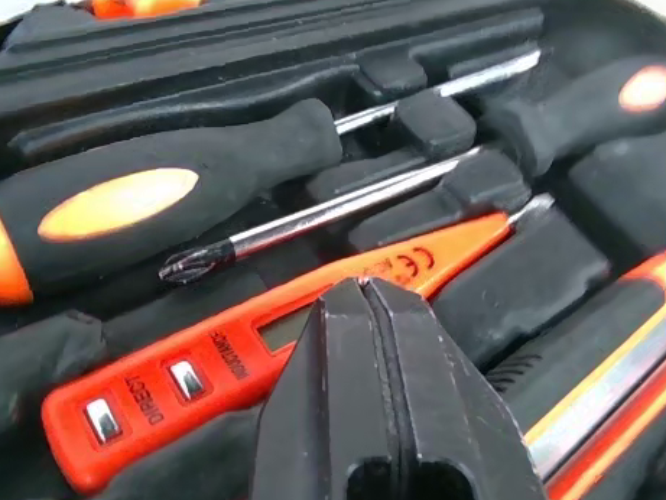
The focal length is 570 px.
Q: Pixel column 432, row 61 — depth (cm)?
A: Around 16.1 cm
Q: Given pixel column 44, row 213 and pixel column 439, row 12, return the one farther from the camera.
A: Pixel column 439, row 12
Q: How far apart, point to point, are pixel column 496, row 334 and pixel column 85, row 22 (cm)?
A: Around 10.9 cm
Q: Could you estimate how far pixel column 496, row 334 is from the camera (cm)?
A: Around 11.6 cm
Q: Looking at this photo, what's the depth of pixel column 228, row 111 (cm)?
A: Around 13.2 cm
Q: Depth estimate for pixel column 85, row 22, please. Use cm.
A: Around 12.2 cm
